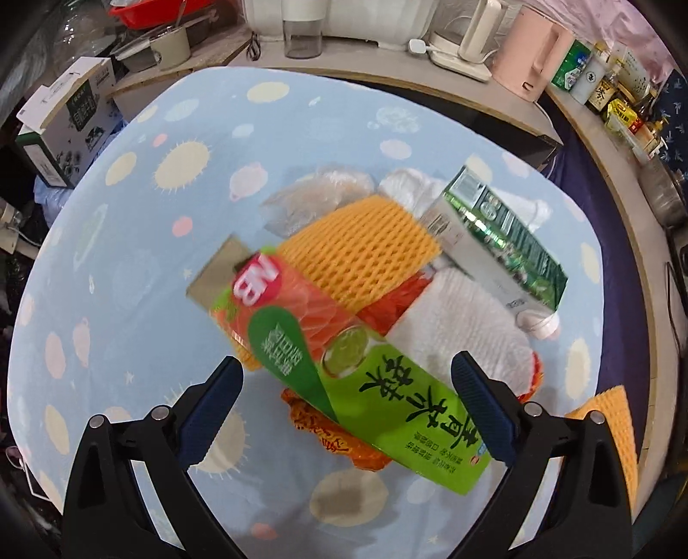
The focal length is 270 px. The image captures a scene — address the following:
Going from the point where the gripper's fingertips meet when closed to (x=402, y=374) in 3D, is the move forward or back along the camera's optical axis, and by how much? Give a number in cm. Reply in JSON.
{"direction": "back", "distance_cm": 3.4}

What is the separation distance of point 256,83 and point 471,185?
29.1 centimetres

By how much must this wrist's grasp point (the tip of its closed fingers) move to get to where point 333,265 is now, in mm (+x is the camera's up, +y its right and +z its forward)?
(42, -6, 5)

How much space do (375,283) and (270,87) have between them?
0.28 m

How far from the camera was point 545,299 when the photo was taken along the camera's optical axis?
14.0 cm

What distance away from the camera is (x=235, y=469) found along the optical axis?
0.13m

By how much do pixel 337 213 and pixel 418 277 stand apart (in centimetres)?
6.4

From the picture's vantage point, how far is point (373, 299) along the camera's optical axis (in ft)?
0.44

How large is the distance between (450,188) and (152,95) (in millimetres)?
638

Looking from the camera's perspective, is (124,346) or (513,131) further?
(513,131)

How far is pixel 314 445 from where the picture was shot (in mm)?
144

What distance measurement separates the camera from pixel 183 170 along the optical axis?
7.96 inches

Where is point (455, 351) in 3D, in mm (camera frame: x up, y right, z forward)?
(-40, 60, 132)

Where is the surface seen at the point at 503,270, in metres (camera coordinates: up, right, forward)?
(0.006, 0.101, 0.147)

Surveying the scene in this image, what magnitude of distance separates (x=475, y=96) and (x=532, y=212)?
0.34m

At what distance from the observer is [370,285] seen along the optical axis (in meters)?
0.13

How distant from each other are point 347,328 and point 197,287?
76 mm

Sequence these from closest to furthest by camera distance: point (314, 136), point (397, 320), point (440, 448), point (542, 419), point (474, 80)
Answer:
point (542, 419) → point (440, 448) → point (397, 320) → point (314, 136) → point (474, 80)

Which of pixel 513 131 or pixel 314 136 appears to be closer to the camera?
pixel 314 136

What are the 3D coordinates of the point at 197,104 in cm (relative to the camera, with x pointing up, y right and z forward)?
(21.8, -18.4, 23.8)

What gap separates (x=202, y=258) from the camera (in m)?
0.18

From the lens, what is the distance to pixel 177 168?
7.98 inches

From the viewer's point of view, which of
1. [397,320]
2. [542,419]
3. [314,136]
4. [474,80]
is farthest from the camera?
[474,80]

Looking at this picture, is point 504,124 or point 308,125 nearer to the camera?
point 308,125

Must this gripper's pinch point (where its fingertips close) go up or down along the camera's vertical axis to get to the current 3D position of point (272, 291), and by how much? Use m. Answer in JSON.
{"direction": "up", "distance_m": 0.030}

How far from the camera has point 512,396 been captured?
0.07 metres

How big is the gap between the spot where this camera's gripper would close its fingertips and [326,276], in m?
0.04
